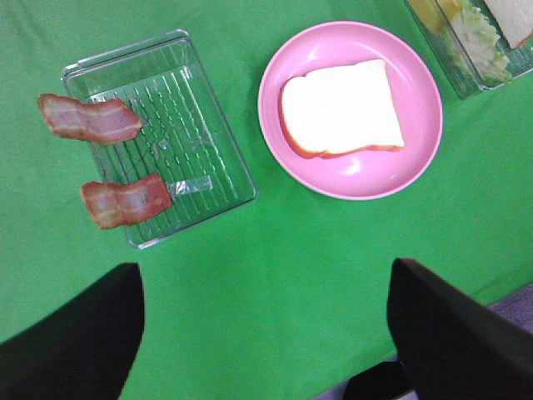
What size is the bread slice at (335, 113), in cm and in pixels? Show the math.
Real size: about 12.9 cm
Edge pixels: (281, 123), (392, 103)
Size in the image = sqrt((392 - 281)^2 + (123 - 103)^2) = 113 px
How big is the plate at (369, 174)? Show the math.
Real size: about 20.8 cm
Edge pixels: (258, 110), (441, 110)
Size in the image = 441 - 258 = 183 px
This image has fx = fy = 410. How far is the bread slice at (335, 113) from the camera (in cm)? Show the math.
Depth = focal length * real size / size in the image = 410 * 12.9 / 113 = 46.8 cm
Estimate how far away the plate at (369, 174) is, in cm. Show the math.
Depth = focal length * real size / size in the image = 410 * 20.8 / 183 = 46.6 cm
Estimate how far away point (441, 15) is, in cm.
47.3
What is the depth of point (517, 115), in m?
0.52
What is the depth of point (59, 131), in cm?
35.2
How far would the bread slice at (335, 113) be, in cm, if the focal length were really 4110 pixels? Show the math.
Depth = focal length * real size / size in the image = 4110 * 12.9 / 113 = 469.2 cm
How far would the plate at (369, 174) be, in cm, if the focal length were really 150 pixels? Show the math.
Depth = focal length * real size / size in the image = 150 * 20.8 / 183 = 17.0 cm
